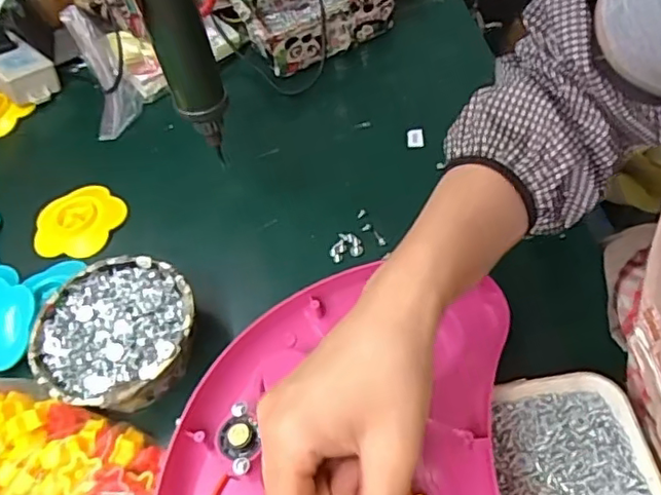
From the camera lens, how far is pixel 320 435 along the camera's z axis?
0.277 metres

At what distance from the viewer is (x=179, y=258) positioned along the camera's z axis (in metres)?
0.521

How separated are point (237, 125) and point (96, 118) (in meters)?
0.155

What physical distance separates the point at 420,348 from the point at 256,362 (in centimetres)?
15.1

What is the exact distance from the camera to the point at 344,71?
2.083 feet

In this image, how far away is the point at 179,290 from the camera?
45.2 cm

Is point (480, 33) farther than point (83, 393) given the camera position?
Yes

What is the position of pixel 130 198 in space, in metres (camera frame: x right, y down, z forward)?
(-0.183, -0.045, 0.570)

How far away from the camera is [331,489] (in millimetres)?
303

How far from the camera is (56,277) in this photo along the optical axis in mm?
513

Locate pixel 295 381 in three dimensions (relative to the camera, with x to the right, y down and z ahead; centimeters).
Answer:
(-1.6, 6.3, 29.3)

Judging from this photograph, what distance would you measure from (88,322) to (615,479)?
36.1 cm

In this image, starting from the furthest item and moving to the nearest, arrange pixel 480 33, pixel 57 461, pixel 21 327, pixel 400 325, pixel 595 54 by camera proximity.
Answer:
1. pixel 480 33
2. pixel 21 327
3. pixel 57 461
4. pixel 595 54
5. pixel 400 325

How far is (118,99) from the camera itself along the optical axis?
64.6cm

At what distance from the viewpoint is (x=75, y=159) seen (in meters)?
0.628

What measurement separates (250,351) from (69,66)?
0.473 metres

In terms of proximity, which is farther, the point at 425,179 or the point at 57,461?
the point at 425,179

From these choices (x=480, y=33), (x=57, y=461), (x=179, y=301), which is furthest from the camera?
(x=480, y=33)

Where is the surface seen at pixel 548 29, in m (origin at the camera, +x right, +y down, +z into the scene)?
(0.127, -0.127, 0.362)

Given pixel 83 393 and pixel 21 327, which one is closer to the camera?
pixel 83 393

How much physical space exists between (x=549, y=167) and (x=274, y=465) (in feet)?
0.711

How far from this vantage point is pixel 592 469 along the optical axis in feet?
1.181

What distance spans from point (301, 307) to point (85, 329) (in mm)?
161
